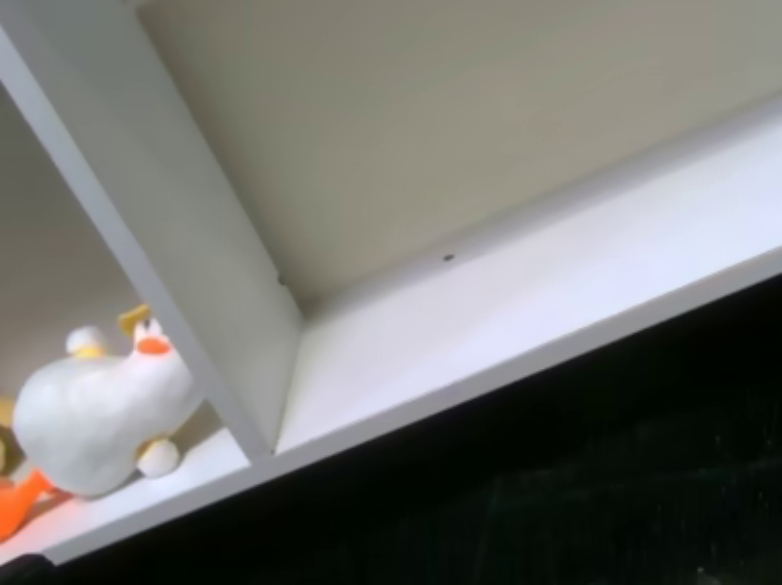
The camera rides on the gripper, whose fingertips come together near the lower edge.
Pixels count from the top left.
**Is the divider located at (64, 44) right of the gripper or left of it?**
left

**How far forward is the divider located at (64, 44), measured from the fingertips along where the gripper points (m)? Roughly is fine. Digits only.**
0.26

